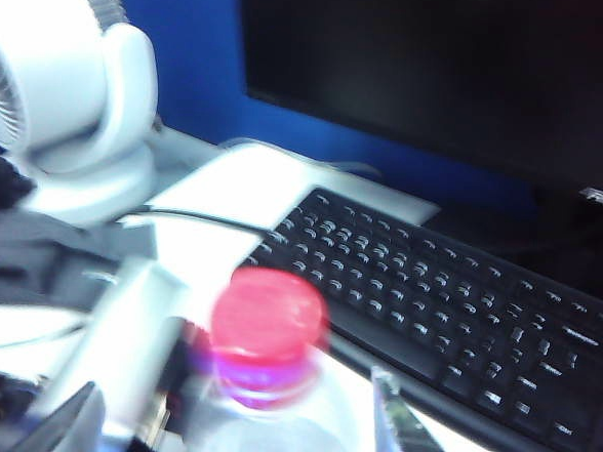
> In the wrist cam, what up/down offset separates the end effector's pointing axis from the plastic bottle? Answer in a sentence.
To bring the jaws onto the plastic bottle vertically in the wrist view, the gripper should travel 39 millimeters down.
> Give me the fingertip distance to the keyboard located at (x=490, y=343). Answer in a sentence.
From the end effector fingertips to the keyboard it is 306 millimeters.
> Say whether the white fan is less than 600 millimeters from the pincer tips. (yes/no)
yes
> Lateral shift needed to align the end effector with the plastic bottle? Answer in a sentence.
The side offset from the fingertips to the plastic bottle works out to 4 millimeters right.
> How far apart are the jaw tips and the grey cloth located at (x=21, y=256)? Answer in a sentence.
Distance from the claw tips to the grey cloth located at (x=21, y=256) is estimated at 374 millimeters.
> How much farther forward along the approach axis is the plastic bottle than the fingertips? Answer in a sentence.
Ignoring sideways offset, the plastic bottle is ahead of the fingertips along the gripper's pointing direction by 26 millimeters.
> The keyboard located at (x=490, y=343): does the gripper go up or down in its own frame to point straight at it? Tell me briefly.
You'd move down.
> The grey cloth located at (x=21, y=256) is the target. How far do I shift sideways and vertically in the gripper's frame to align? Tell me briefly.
Go 219 millimeters left and 167 millimeters down.
